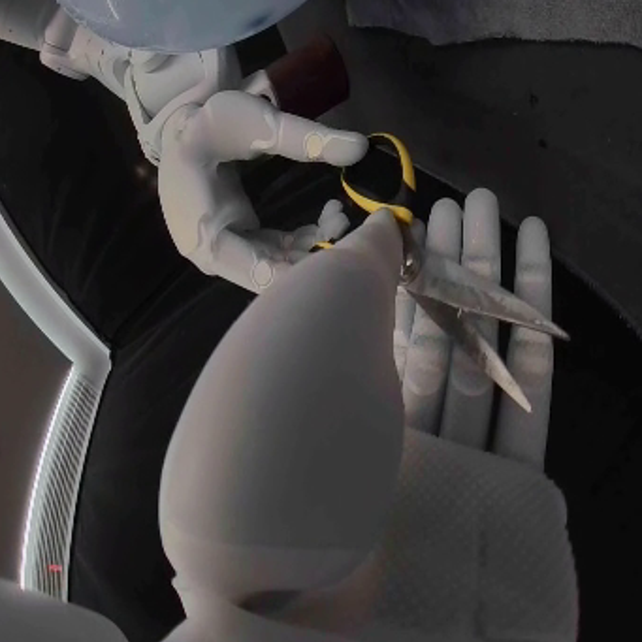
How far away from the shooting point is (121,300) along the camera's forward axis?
46.38 inches

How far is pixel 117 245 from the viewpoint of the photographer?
104.9cm

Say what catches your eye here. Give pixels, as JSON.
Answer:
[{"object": "scissors", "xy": [462, 300]}]

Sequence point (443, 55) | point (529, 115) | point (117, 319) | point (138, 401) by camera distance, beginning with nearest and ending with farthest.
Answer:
point (529, 115) < point (443, 55) < point (138, 401) < point (117, 319)

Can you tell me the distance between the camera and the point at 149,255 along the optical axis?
1131mm

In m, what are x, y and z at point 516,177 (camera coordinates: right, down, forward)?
(0.125, -0.072, 0.123)

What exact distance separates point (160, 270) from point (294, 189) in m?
0.766

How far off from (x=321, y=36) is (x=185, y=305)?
1.046 m

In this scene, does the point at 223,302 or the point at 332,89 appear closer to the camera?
the point at 332,89

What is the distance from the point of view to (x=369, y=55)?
0.211m

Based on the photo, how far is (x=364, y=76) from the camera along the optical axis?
244 millimetres

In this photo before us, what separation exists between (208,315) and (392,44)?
921 mm

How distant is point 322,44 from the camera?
0.258 metres

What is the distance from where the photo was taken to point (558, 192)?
97mm

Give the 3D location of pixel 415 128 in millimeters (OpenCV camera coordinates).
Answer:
(89, -148, 207)

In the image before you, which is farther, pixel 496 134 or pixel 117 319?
pixel 117 319

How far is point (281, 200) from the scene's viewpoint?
111.0cm

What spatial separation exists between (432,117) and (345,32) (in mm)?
161
